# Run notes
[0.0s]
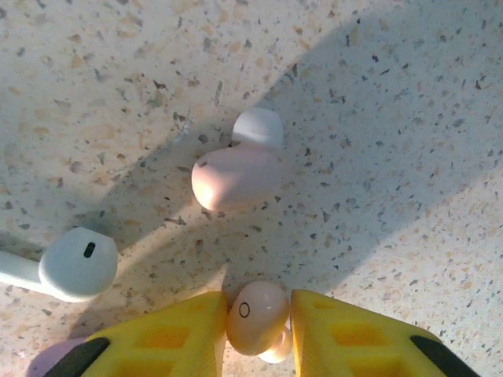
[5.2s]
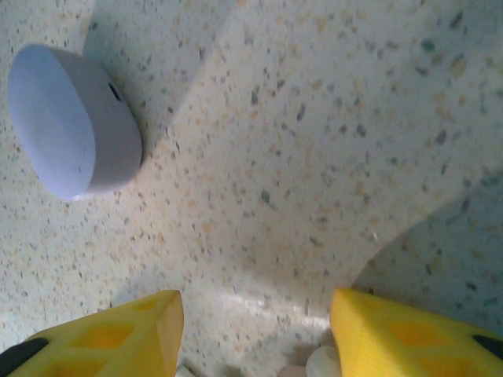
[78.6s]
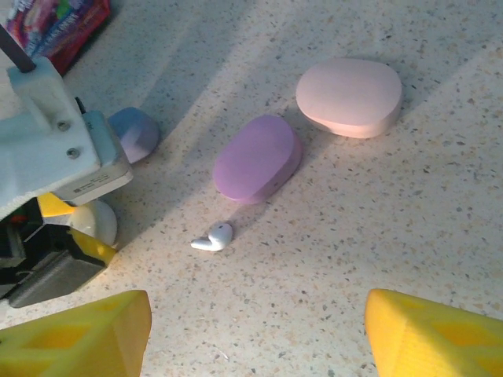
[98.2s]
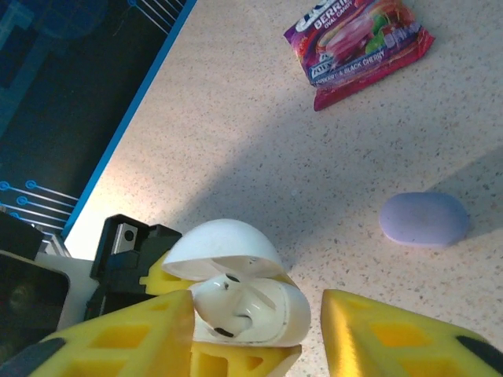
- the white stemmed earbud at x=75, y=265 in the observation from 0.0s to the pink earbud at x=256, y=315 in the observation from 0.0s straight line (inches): 1.8
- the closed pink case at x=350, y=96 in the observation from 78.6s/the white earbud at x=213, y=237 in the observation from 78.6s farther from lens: white earbud
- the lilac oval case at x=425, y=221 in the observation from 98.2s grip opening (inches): 1.6
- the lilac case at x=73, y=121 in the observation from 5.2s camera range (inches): 4.0
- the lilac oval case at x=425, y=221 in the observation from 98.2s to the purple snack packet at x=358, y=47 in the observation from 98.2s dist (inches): 7.3
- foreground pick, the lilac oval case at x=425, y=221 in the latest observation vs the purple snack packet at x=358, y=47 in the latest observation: lilac oval case
